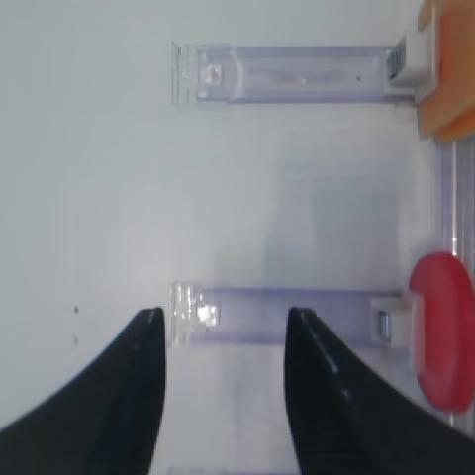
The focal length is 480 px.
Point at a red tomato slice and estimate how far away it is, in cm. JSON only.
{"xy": [444, 332], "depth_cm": 24.5}
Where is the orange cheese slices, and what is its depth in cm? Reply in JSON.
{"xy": [464, 64], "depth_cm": 23.8}
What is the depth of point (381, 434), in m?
0.067
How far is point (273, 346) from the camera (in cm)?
30.9
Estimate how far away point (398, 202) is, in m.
0.308
